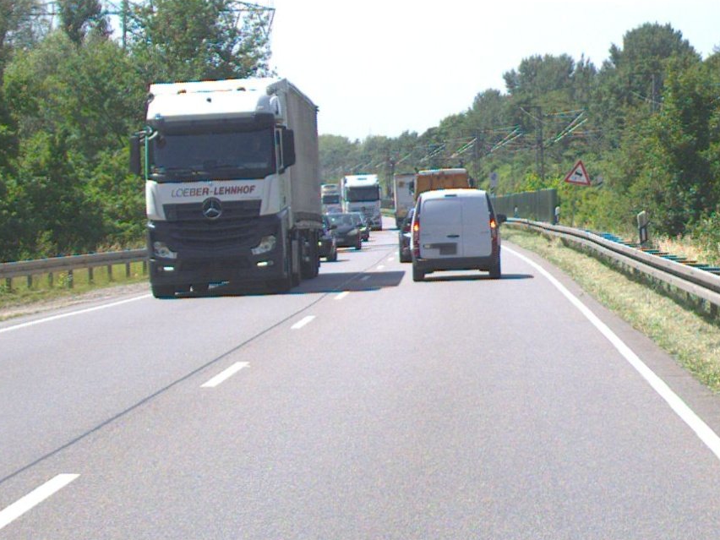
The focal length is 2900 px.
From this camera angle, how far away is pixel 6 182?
7845cm

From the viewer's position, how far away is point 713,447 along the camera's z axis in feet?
58.4

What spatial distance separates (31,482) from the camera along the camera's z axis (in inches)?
618

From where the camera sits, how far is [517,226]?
55405 mm

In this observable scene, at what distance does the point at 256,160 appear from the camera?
53.2m

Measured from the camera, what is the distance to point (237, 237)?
175ft

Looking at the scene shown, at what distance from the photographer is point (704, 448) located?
17.6 meters

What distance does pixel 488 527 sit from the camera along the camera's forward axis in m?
13.6
